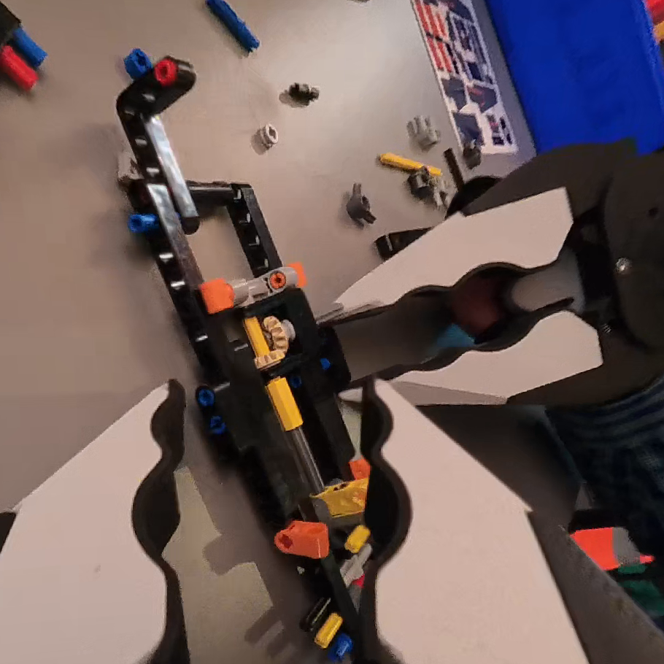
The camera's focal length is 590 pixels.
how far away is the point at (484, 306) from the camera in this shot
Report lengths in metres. 0.28 m.
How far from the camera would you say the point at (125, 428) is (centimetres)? 11 cm.
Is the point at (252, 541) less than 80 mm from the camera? No.
